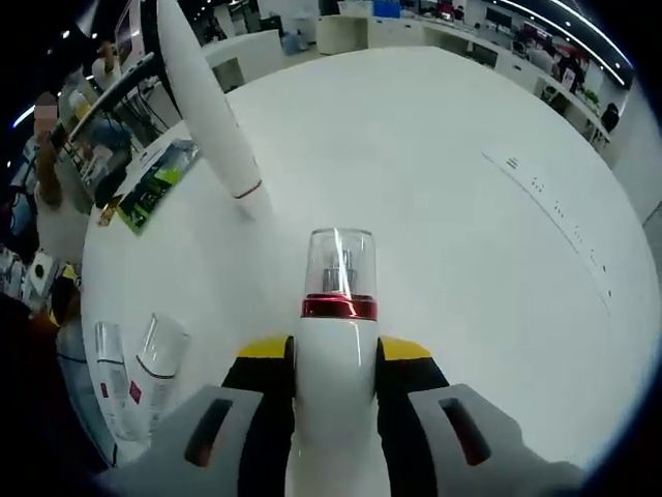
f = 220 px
**Give the depth of the spot at pixel [418, 225] relative to the camera.**
It's 6.2 inches away.

**How much distance separates the camera from the tall white bottle at [206, 113]?**
3.5 inches from the camera.

**Say the depth of the pump bottle at [336, 341].**
Close to 3.4 inches.

**I need to know: is the spot at pixel [323, 127] nearer the camera than the white table at [464, 206] is? Answer yes or no.**
No

**what depth is the spot at pixel [503, 241] at**
It's about 5.7 inches away.

